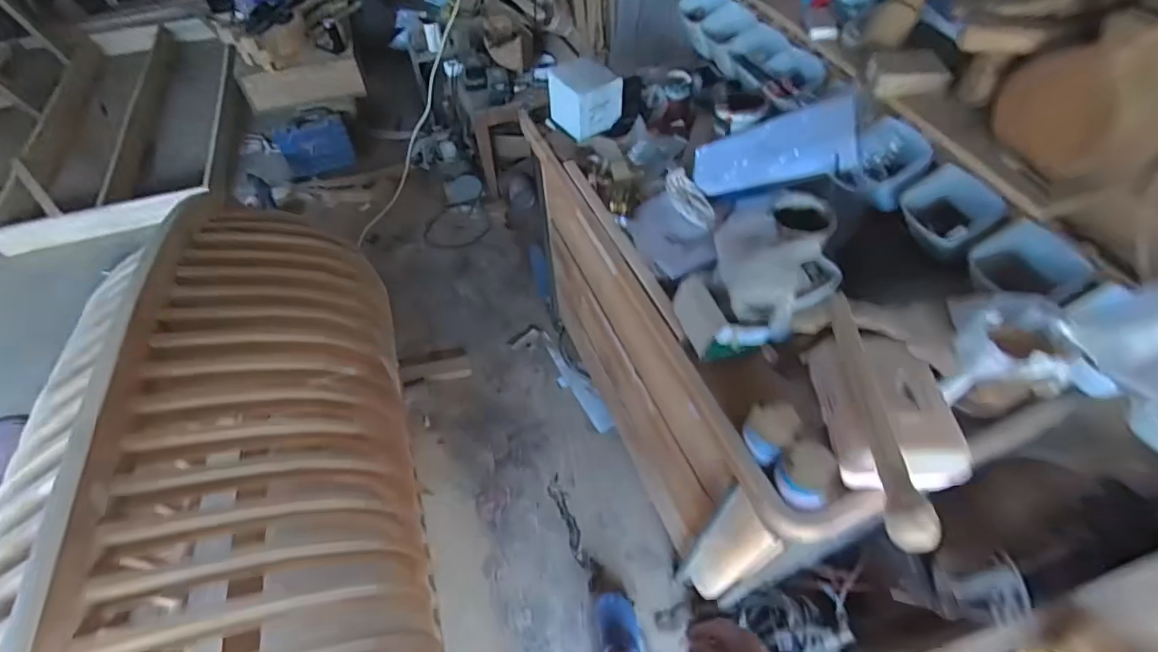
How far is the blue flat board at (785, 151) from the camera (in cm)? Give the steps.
Endpoints: (692, 170), (857, 128)
Actual size: about 32.6 cm
Size in pixels = sqrt((857 - 692)^2 + (170 - 128)^2) = 170 px
Focal length: about 510 px
Distance = focal length * actual size / size in pixels = 510 * 32.6 / 170 = 97.8 cm
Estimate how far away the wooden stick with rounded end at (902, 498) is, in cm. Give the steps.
Endpoints: (831, 300), (935, 549)
Actual size: about 34.8 cm
Size in pixels = sqrt((935 - 831)^2 + (549 - 300)^2) = 270 px
Distance = focal length * actual size / size in pixels = 510 * 34.8 / 270 = 65.7 cm
